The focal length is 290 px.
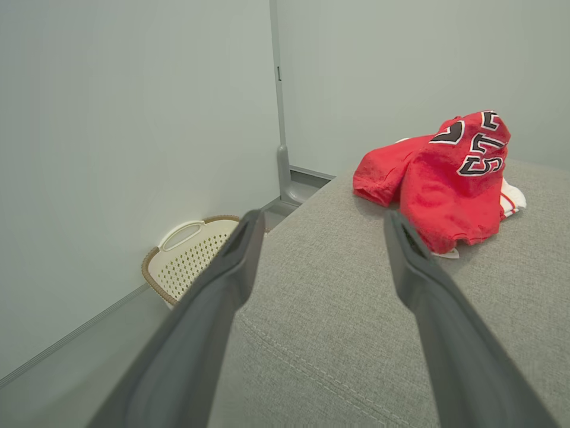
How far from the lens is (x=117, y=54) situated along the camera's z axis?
18.88 inches

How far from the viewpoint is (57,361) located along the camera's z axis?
1.905 ft

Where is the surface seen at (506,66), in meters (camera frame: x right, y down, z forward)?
(0.528, -0.354, 0.617)

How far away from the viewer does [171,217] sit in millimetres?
658

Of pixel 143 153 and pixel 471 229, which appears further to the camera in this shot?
pixel 143 153

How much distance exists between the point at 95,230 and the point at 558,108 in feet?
3.332

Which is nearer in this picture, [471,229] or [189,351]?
[189,351]

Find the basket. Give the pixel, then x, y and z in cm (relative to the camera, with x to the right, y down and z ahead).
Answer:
(191, 255), at (-21.2, 9.4, 69.1)

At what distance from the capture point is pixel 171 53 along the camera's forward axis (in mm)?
543

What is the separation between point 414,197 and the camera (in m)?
0.271

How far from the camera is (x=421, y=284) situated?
0.073 m

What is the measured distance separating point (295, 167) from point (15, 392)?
3.116 feet

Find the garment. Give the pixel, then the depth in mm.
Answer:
(446, 179), 300 mm

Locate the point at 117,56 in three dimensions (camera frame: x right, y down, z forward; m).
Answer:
(-0.271, -0.256, 0.480)

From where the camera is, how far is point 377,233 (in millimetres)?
312

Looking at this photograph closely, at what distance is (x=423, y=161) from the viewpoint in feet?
0.961

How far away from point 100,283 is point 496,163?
2.220 feet

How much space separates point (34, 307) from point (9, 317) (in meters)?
0.033

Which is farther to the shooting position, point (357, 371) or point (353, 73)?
point (353, 73)
